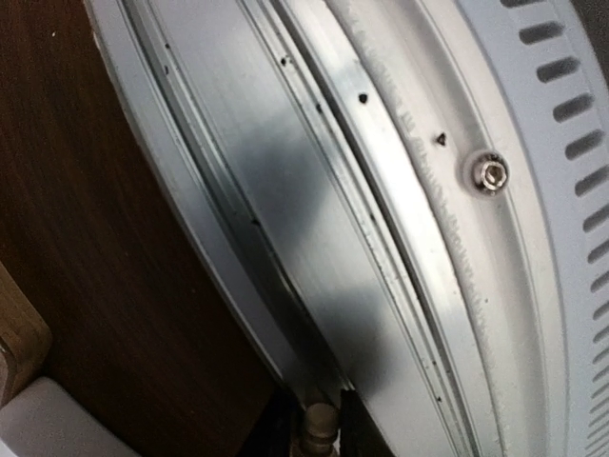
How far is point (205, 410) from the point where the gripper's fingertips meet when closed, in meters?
0.04

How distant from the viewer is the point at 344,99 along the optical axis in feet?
0.23

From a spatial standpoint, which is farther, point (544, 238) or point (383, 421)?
point (383, 421)

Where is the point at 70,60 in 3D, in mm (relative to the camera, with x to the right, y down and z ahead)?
(-75, -55, 69)

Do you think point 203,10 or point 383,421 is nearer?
point 203,10

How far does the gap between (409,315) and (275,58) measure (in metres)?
0.07

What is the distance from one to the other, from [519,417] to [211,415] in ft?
0.37

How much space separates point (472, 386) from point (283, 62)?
107mm

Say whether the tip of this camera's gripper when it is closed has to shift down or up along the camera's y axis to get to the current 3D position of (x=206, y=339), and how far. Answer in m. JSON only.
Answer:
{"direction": "up", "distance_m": 0.023}

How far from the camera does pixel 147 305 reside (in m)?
0.09

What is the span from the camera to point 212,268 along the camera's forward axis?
0.08 meters

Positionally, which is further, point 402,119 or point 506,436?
point 506,436

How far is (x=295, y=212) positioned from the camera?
76mm

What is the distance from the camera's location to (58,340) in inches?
3.74

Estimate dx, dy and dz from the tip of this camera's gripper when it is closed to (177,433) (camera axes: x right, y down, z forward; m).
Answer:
(-0.054, 0.023, 0.009)

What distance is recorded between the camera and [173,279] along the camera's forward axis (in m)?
0.09

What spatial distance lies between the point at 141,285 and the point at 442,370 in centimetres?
9.4

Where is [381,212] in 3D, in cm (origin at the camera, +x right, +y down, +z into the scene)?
(1.6, -0.6, 7.5)

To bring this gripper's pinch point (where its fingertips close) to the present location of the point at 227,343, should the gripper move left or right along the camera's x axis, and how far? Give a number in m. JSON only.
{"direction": "left", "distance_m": 0.026}

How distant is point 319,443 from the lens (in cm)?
7.9

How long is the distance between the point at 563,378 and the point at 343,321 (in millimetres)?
87

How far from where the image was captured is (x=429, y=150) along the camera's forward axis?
0.07 m

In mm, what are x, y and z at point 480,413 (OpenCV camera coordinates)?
(58, 61, 89)

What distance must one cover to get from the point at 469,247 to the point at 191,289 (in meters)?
0.07

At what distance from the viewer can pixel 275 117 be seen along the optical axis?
0.233ft
